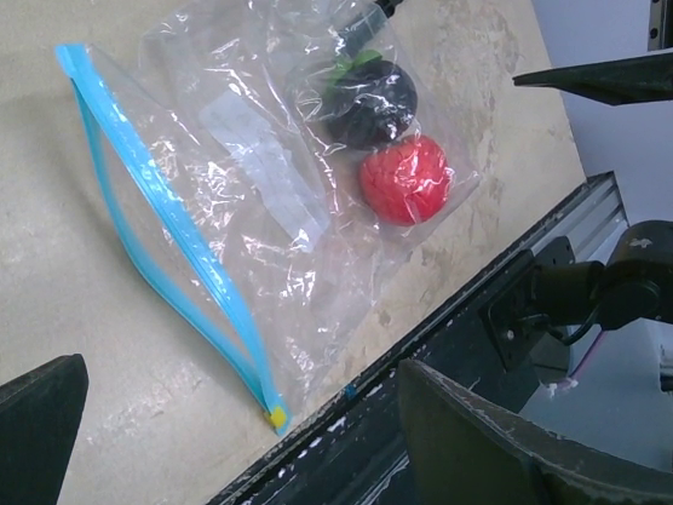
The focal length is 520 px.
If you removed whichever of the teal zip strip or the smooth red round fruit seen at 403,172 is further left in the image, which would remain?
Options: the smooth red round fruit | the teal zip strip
the smooth red round fruit
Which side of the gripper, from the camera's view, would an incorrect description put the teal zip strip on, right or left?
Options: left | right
right
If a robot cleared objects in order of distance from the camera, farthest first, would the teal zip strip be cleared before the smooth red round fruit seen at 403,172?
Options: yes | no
no
